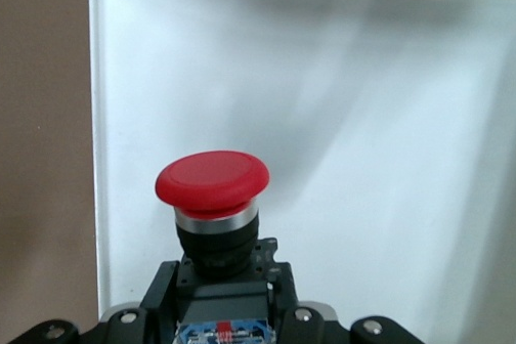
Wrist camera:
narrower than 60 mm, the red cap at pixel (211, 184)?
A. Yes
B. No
A
